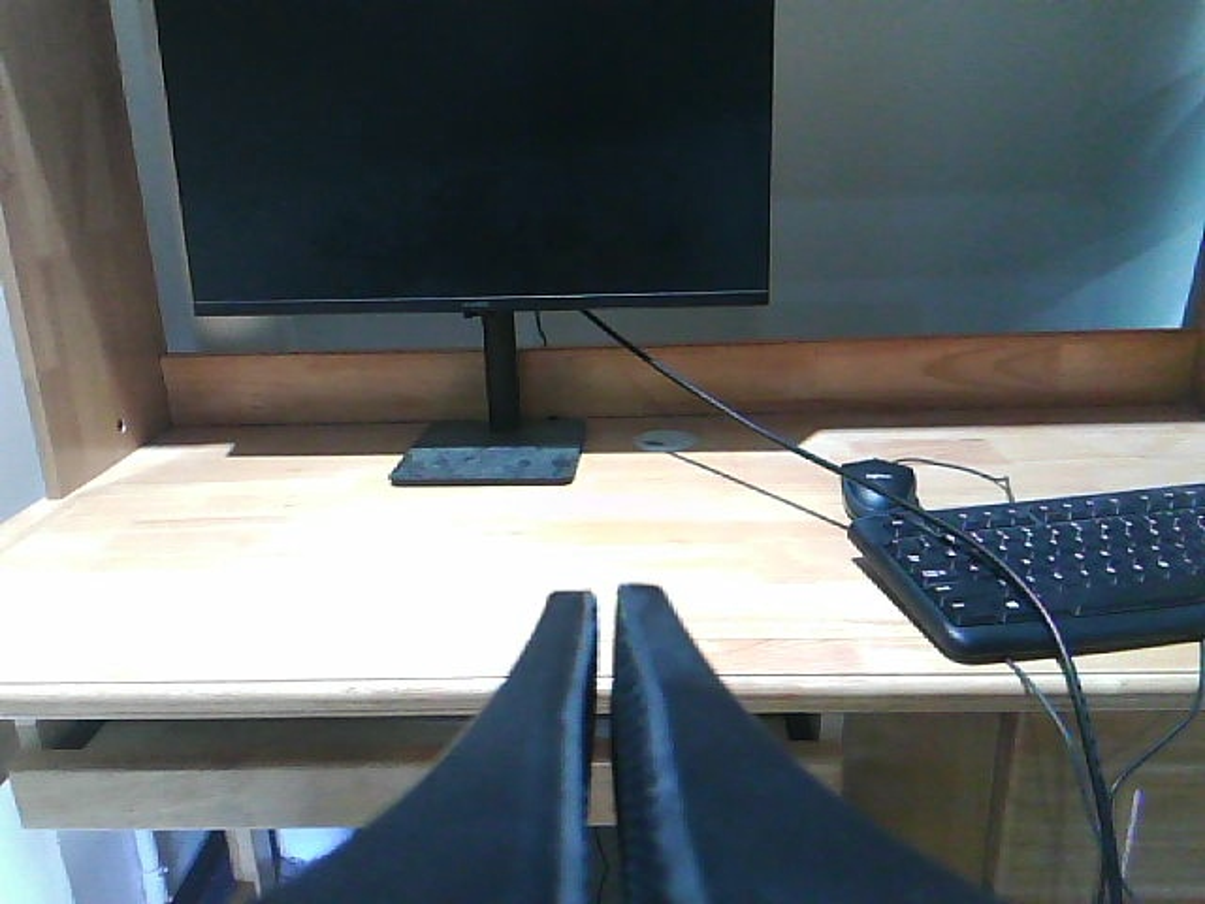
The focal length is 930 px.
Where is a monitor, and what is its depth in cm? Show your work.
Location: (462, 153)
Edge pixels: (185, 242), (769, 242)
Size in pixels = 769 − 185 = 584 px
Real size ≈ 53.2 cm
Distance from the camera = focal length × real size / size in pixels = 930 × 53.2 / 584 = 84.7 cm
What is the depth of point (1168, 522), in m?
0.669
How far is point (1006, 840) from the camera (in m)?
0.612
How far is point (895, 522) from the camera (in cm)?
68.1
